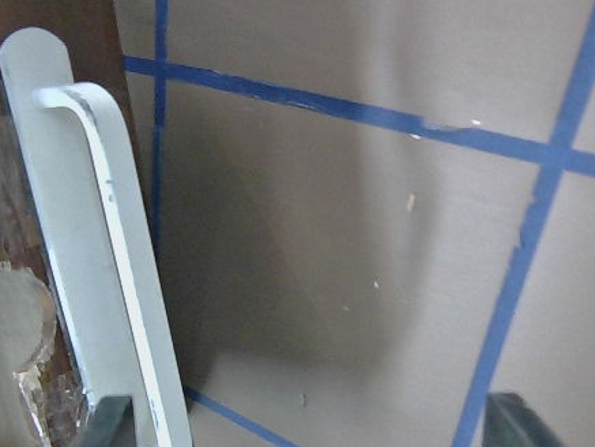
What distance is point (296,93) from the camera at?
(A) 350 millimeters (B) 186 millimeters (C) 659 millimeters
(A) 350 millimeters
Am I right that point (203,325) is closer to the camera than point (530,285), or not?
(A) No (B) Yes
(A) No
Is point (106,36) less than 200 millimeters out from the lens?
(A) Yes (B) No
(B) No
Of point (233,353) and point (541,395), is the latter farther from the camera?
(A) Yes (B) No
(B) No
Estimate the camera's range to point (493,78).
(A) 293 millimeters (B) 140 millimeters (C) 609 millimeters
(A) 293 millimeters
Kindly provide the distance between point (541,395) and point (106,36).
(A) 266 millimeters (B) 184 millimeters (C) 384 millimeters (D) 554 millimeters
(A) 266 millimeters
